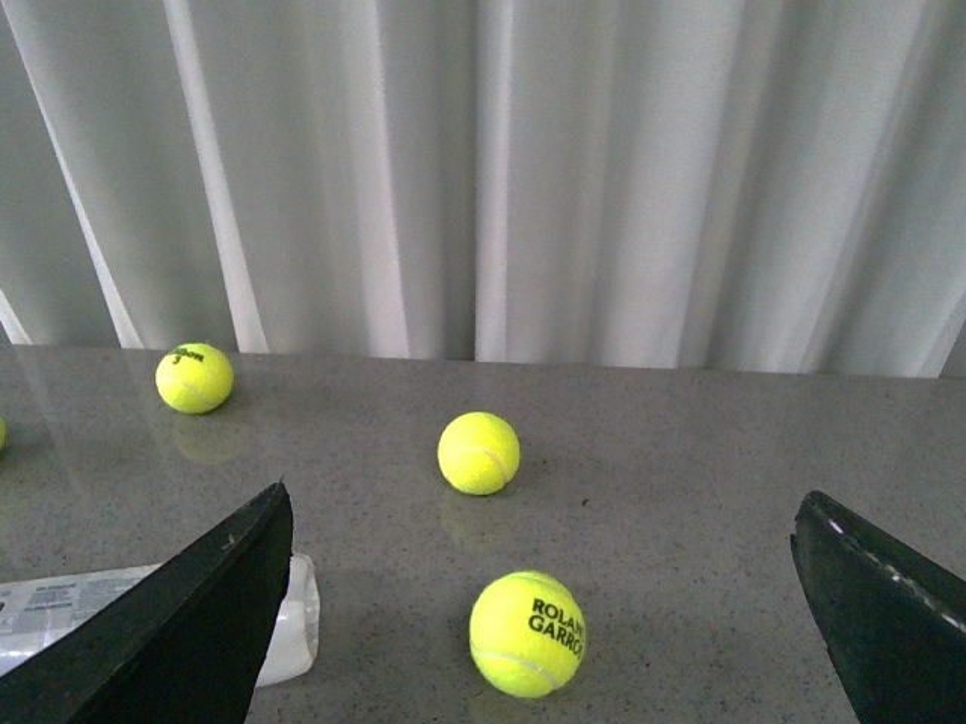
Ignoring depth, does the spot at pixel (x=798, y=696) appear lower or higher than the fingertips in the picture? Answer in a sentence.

The spot at pixel (x=798, y=696) is lower in the picture.

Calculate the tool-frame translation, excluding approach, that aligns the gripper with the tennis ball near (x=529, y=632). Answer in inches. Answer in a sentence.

In gripper coordinates, pointing the fingers straight at the tennis ball near (x=529, y=632) calls for a shift of 0.6 inches to the right and 8.6 inches down.

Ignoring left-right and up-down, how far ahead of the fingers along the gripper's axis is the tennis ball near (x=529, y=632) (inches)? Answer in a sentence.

Measured along the approach axis, the fingertips are short of the tennis ball near (x=529, y=632) by 5.3 inches.

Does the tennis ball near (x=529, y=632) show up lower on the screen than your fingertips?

Yes.

